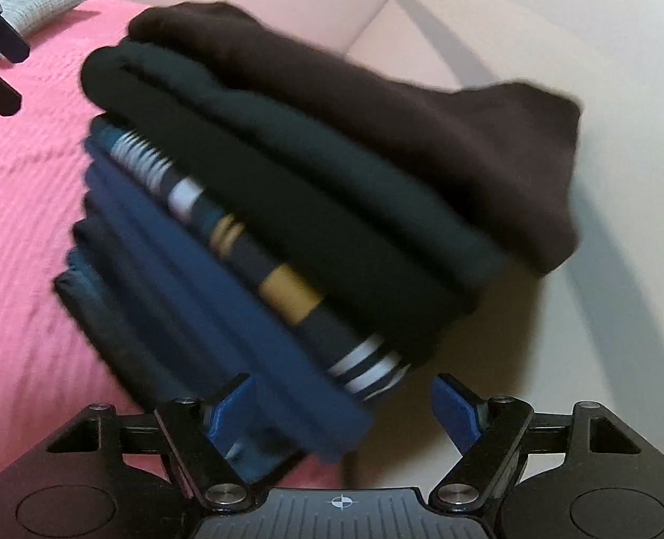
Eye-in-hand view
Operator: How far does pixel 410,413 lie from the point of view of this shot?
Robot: 33.0 cm
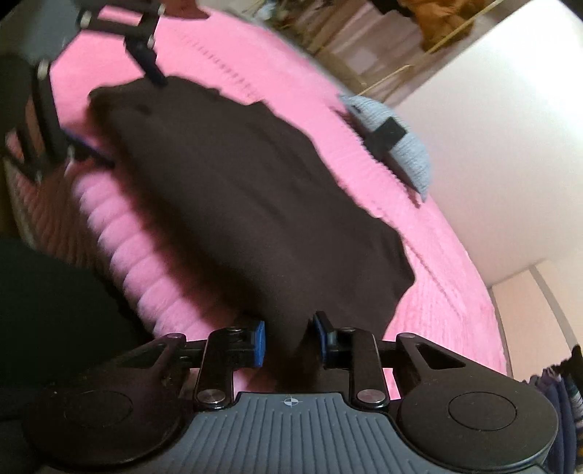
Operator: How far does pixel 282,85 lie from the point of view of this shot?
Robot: 52.8 cm
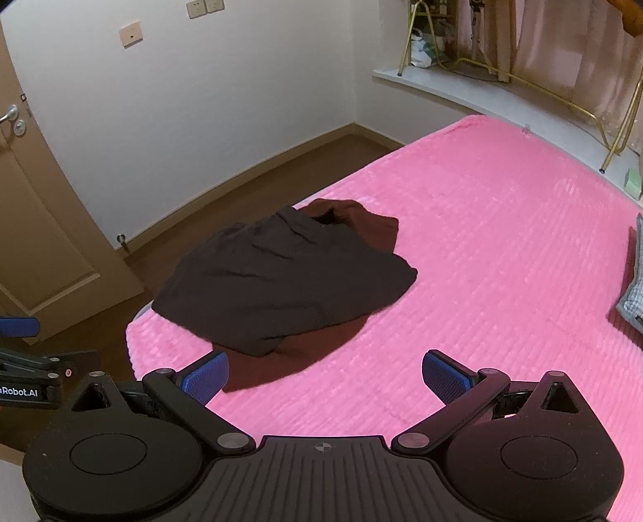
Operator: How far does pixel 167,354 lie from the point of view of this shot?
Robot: 46.9 cm
